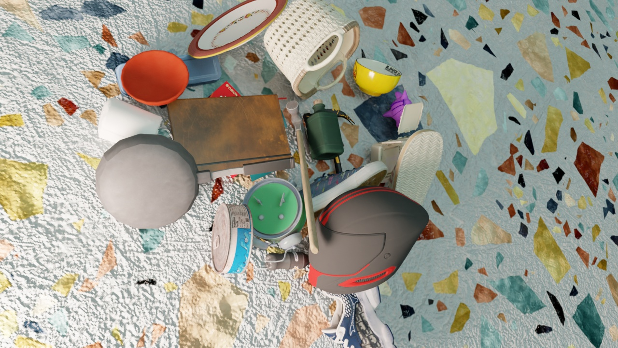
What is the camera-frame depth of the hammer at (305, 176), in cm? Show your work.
Edges: (291, 100), (317, 253)
Actual size parallel to the image plane ≈ 31.0 cm
Apparent size = √((317 − 291)² + (253 − 100)²) = 155 px
Focal length ≈ 440 px
Distance = focal length × actual size / apparent size = 440 × 31.0 / 155 = 88.0 cm
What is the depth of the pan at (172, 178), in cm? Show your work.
Edges: (97, 166), (293, 166)
Actual size parallel to the image plane ≈ 35.5 cm
Apparent size = 293 − 97 = 196 px
Distance = focal length × actual size / apparent size = 440 × 35.5 / 196 = 79.7 cm
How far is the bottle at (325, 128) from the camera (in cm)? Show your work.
Edges: (318, 103), (327, 159)
Actual size parallel to the image plane ≈ 12.7 cm
Apparent size = √((327 − 318)² + (159 − 103)²) = 57 px
Distance = focal length × actual size / apparent size = 440 × 12.7 / 57 = 98.0 cm
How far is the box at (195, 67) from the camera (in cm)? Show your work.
Edges: (117, 80), (220, 65)
Actual size parallel to the image plane ≈ 21.4 cm
Apparent size = √((220 − 117)² + (80 − 65)²) = 104 px
Distance = focal length × actual size / apparent size = 440 × 21.4 / 104 = 90.5 cm
